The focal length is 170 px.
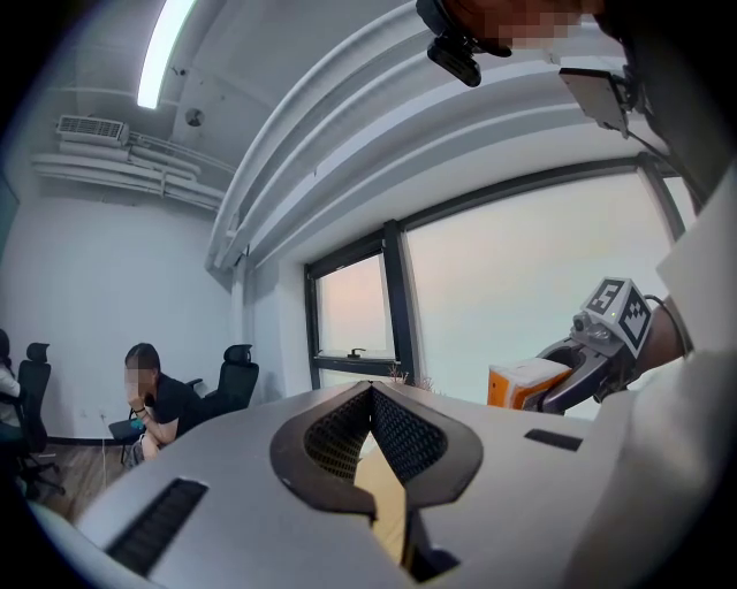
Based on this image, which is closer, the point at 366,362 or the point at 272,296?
the point at 366,362

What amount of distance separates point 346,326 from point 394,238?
72.7cm

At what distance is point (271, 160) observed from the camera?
1.62 m

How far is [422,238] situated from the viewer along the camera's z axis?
1012mm

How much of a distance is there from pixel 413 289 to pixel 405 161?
0.69 meters

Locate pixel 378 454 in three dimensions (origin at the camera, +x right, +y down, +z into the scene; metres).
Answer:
(0.032, 0.539, 0.468)

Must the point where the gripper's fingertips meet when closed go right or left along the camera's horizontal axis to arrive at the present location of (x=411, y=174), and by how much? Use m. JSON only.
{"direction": "right", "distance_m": 0.186}

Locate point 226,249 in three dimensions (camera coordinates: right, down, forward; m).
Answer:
(-1.515, -0.503, 1.517)

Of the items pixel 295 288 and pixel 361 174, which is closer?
pixel 361 174

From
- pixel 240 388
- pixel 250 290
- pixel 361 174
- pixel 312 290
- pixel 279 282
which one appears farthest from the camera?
pixel 250 290

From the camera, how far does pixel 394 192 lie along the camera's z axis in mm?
771

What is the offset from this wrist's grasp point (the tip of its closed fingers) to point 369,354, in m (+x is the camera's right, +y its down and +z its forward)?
(-0.007, 0.352, 1.054)

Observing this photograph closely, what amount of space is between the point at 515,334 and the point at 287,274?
1.63m

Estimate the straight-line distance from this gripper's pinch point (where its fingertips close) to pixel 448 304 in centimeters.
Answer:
90.5

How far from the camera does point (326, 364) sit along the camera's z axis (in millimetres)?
1351

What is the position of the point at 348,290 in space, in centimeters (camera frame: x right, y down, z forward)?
(-15.5, -4.3, 130.3)

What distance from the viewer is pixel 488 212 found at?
0.78m

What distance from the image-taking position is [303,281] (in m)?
1.53

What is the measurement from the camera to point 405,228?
3.396ft

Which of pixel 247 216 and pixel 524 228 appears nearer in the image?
pixel 524 228

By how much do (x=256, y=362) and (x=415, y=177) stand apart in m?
2.20

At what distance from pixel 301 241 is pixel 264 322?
0.92 metres

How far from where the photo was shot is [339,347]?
1.35 meters

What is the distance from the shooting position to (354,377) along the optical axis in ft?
4.07

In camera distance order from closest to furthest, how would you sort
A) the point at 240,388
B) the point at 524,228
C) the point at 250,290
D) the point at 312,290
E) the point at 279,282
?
the point at 524,228
the point at 240,388
the point at 279,282
the point at 312,290
the point at 250,290

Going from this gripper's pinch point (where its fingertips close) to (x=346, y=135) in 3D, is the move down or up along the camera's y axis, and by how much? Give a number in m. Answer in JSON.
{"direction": "up", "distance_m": 0.763}

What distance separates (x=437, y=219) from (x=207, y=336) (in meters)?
2.50
